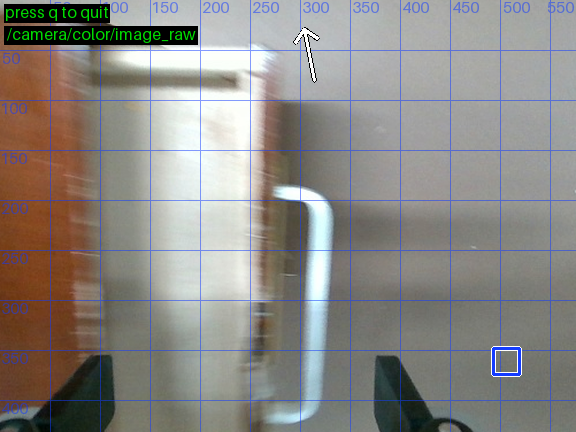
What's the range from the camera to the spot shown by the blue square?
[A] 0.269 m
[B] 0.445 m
B
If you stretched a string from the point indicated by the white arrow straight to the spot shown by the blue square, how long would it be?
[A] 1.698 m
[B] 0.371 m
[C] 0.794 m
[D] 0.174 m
B
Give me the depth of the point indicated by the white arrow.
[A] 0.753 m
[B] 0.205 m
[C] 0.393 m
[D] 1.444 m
C
